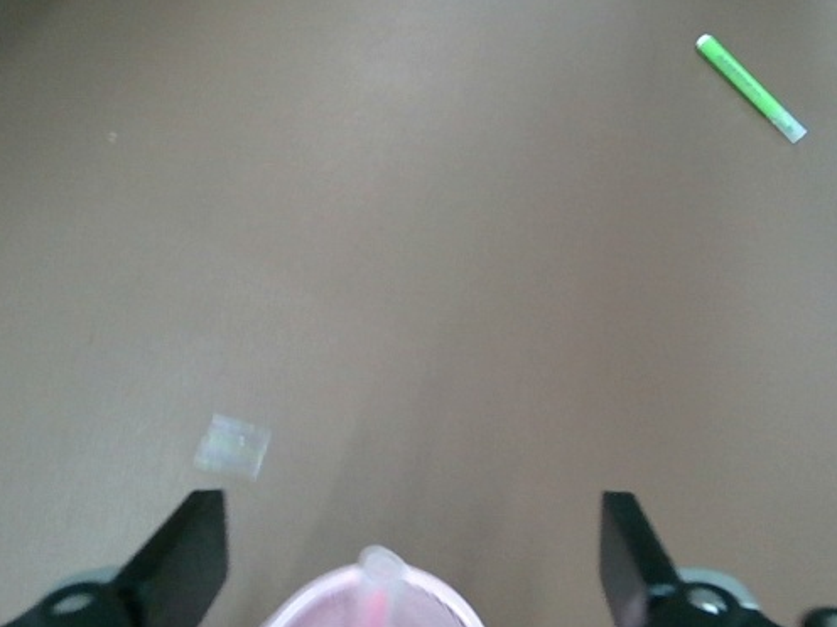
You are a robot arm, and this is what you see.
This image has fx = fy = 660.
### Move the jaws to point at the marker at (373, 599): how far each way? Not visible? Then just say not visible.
left: 23 millimeters, down: 82 millimeters

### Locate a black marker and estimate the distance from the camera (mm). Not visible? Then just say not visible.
not visible

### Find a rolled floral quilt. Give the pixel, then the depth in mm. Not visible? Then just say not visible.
not visible

